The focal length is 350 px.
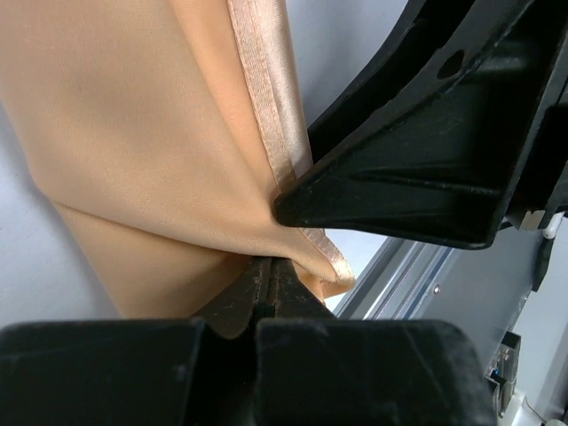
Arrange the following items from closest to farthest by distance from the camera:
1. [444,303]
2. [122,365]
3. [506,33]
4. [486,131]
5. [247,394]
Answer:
[122,365] < [247,394] < [506,33] < [486,131] < [444,303]

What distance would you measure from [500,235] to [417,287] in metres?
0.239

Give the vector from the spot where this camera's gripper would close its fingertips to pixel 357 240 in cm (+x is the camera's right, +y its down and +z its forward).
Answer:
(5.2, -0.2, 7.8)

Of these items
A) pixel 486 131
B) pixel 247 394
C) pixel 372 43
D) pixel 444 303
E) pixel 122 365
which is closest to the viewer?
pixel 122 365

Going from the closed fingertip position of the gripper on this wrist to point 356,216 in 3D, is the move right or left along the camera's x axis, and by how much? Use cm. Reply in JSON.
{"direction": "right", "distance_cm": 3.2}

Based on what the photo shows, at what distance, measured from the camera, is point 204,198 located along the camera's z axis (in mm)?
116

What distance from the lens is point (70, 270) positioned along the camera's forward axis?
0.366ft

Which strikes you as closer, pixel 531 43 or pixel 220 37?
pixel 531 43

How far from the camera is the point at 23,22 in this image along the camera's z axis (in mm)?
86

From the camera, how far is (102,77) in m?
0.096

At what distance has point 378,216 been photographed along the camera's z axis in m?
0.132

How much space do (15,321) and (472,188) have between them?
0.504 ft

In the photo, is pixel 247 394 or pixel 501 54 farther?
pixel 501 54

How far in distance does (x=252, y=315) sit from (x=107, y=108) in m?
0.073

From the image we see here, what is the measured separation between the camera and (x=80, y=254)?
0.117 m

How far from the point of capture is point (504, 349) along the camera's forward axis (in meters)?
0.685

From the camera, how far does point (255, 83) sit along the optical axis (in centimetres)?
11.9

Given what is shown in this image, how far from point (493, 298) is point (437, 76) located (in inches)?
22.06

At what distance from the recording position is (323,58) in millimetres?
166

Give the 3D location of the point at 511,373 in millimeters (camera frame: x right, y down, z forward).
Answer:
(479, 330, 730)

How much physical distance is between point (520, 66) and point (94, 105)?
0.119m

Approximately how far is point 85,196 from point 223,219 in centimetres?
4.2

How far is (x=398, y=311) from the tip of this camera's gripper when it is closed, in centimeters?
20.1

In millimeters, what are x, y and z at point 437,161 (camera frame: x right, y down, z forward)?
(51, -19, 117)

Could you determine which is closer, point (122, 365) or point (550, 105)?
point (122, 365)

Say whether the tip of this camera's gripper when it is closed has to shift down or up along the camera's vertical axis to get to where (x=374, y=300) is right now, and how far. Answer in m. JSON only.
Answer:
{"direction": "down", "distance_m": 0.048}

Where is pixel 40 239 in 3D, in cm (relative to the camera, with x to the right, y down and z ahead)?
(-7.4, 0.6, 10.3)
